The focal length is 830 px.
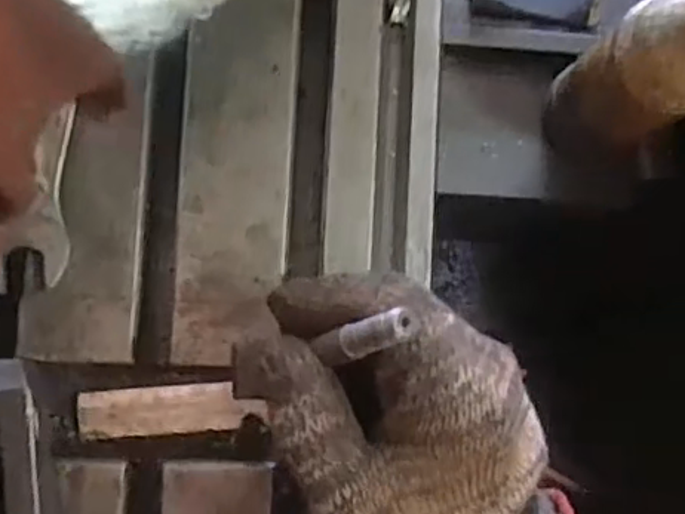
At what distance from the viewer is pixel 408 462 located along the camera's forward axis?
0.300 m

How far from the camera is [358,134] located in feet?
1.260

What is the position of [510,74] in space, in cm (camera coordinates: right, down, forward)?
(11.8, -12.7, 57.6)

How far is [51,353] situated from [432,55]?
0.218 metres

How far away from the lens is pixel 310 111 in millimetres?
384

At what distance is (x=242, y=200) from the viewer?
0.378m

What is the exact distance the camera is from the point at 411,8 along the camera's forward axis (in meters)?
0.387

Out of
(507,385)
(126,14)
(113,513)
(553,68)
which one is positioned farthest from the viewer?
(553,68)

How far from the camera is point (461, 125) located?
1.908ft

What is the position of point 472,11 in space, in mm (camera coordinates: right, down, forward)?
(89, -168, 564)

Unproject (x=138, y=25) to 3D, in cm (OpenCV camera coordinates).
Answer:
(-6.7, -7.7, 27.9)

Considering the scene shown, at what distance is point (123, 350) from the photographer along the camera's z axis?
1.223ft

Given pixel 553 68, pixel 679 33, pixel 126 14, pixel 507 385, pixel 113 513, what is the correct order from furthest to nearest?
pixel 553 68 > pixel 679 33 > pixel 113 513 > pixel 507 385 > pixel 126 14

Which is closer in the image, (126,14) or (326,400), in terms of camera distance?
(126,14)

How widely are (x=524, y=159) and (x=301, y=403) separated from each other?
13.35 inches

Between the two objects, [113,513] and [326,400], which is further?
[113,513]

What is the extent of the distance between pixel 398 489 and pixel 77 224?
18.3 centimetres

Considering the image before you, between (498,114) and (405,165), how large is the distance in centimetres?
22.1

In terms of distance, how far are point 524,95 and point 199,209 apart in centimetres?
29.2

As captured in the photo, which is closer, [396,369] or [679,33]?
[396,369]

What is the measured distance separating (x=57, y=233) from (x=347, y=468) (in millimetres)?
167

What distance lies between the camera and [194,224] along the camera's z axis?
376 millimetres

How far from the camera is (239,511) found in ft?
1.188
